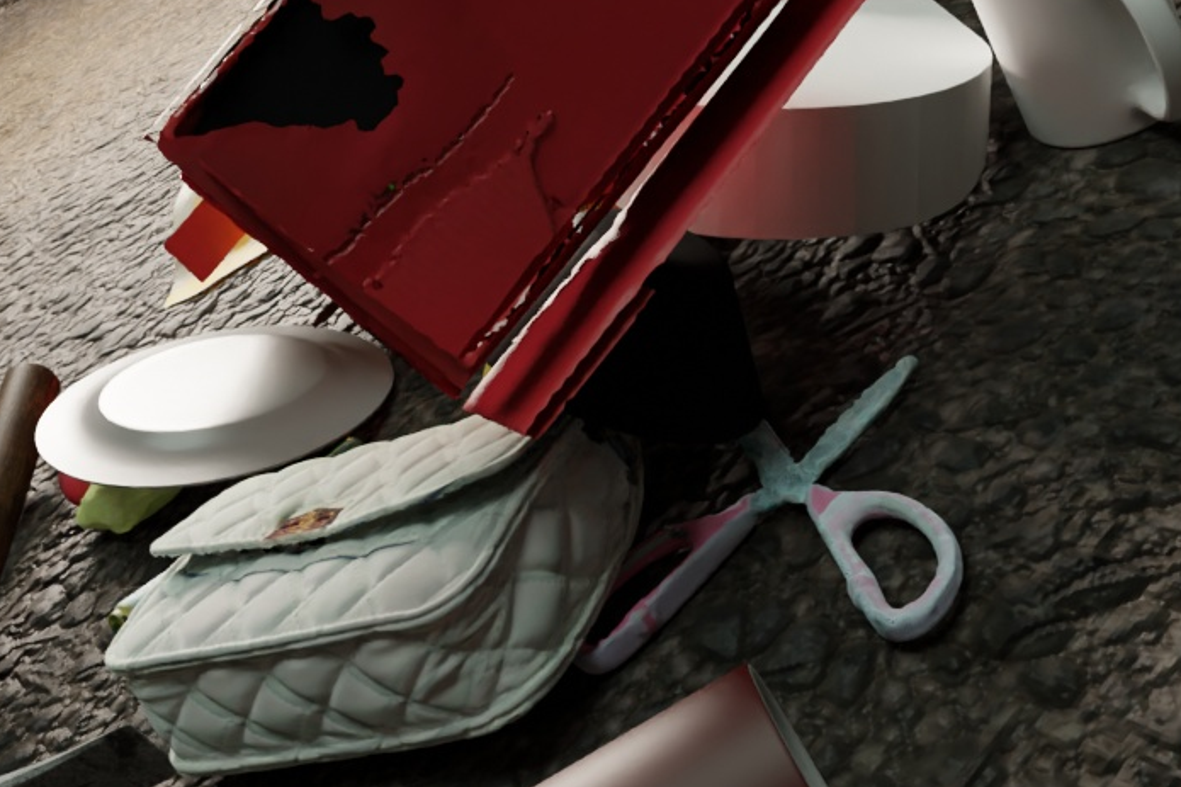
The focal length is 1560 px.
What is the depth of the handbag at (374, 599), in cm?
58.6
